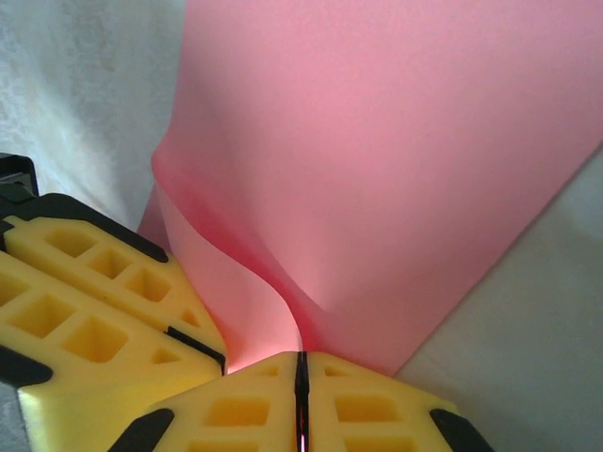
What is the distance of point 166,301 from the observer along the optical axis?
0.098 meters

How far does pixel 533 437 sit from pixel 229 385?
0.185 ft

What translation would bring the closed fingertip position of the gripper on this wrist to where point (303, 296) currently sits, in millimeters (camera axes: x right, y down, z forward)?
(0, -18, 3)

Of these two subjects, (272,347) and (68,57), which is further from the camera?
(68,57)

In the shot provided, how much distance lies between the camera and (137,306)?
9.1 cm

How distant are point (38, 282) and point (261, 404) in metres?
0.057

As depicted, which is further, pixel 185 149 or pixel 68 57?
pixel 68 57

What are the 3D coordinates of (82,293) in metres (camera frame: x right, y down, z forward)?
(-0.051, 0.015, 0.086)

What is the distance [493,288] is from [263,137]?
0.061 metres

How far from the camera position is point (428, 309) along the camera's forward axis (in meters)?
0.074

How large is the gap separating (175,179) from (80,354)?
0.208 ft

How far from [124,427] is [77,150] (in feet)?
0.489

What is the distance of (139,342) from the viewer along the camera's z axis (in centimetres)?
8.3

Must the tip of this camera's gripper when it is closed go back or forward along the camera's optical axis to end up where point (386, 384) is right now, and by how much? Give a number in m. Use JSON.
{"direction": "back", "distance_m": 0.021}

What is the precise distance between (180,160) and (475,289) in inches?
3.73

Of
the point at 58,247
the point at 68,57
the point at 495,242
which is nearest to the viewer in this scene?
the point at 495,242

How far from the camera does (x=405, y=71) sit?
6.5cm

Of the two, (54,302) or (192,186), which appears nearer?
(54,302)

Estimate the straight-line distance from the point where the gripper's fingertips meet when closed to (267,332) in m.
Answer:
0.017

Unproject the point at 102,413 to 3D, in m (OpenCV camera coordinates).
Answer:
(-0.039, 0.036, 0.071)

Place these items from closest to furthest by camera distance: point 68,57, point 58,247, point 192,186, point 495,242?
point 495,242 < point 58,247 < point 192,186 < point 68,57

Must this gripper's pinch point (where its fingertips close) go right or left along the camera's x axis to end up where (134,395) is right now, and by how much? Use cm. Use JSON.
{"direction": "left", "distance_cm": 3.5}

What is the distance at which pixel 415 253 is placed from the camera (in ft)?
0.238

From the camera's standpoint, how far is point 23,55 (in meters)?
0.199

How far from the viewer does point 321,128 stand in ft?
0.262

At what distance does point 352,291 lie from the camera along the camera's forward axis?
0.085 meters

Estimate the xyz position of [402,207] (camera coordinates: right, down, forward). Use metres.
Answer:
(0.020, -0.004, 0.072)
